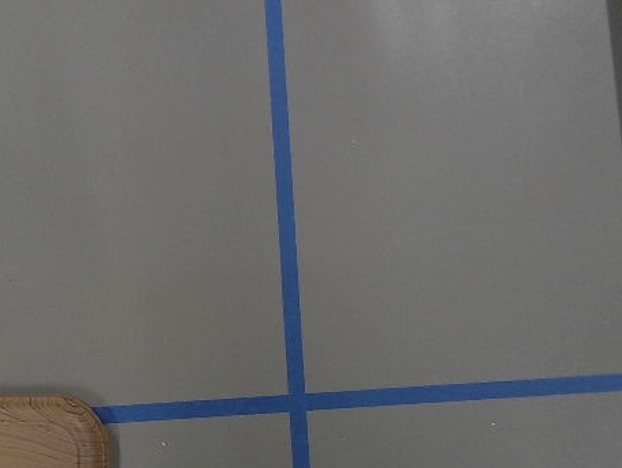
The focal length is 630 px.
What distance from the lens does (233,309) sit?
1.200 feet

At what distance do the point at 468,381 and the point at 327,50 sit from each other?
0.704 feet

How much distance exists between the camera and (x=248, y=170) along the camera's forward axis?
0.378 meters

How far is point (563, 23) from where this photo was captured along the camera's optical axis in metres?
0.404

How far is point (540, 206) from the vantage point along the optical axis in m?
0.386

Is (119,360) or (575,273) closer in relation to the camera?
(119,360)

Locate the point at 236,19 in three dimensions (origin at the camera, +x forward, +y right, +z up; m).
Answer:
(0.390, -0.046, 0.130)

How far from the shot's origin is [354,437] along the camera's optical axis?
0.361m

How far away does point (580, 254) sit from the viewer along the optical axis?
1.259 ft

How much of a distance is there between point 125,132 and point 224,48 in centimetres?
7.9

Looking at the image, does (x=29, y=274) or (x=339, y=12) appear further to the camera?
(x=339, y=12)

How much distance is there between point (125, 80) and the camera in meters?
0.380

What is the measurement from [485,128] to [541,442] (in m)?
0.188

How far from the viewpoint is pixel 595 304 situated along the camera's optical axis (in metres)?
0.381

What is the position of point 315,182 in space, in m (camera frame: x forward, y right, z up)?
(0.380, 0.002, 0.031)

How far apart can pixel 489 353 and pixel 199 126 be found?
21.8cm

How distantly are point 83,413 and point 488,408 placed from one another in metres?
0.233

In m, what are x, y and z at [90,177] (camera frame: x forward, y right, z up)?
(0.371, -0.131, 0.034)

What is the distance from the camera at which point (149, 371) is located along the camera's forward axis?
1.172ft

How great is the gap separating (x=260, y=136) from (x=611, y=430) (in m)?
0.269
